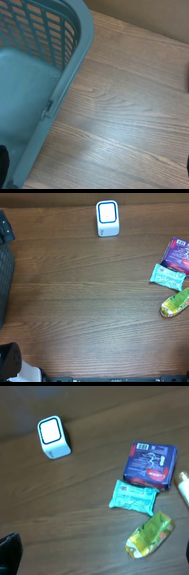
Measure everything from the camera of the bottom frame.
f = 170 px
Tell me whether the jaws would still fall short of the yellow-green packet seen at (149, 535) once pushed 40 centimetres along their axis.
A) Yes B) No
B

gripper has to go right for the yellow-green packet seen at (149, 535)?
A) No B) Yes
B

